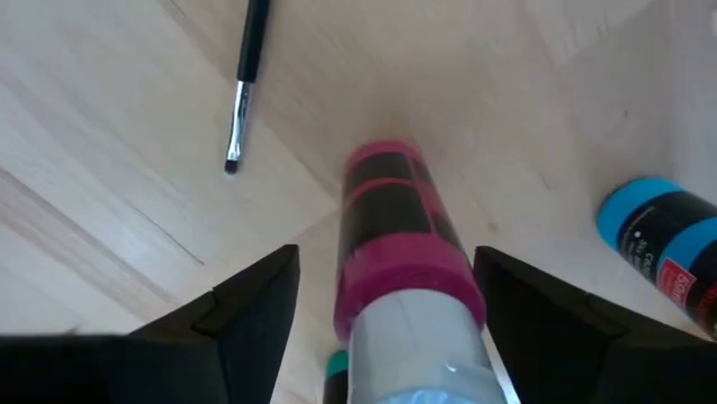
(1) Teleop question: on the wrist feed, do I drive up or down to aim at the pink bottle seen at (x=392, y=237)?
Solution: Up in the wrist-cam view.
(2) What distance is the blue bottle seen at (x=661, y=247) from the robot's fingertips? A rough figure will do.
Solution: My estimate: 9 cm.
